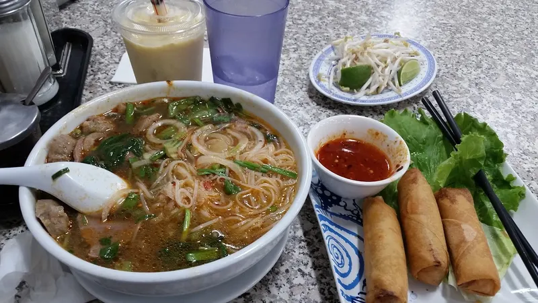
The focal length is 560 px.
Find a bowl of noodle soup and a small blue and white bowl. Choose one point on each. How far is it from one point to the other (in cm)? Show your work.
Bowl of noodle soup: at (175, 186), depth ≈ 42.0 cm
Small blue and white bowl: at (363, 135), depth ≈ 51.8 cm
Difference across the image ≈ 16.4 cm
Depth difference = 51.8 - 42.0 = 9.8 cm
Straight-line distance = √(difference across the image² + depth difference²) = √(16.4² + 9.8²) = 19.1 cm
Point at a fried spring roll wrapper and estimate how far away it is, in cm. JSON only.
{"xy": [422, 229], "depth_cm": 43.8}
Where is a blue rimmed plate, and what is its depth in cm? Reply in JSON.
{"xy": [387, 93], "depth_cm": 60.0}
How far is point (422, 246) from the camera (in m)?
0.424
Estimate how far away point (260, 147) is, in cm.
45.6
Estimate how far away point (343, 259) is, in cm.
42.9
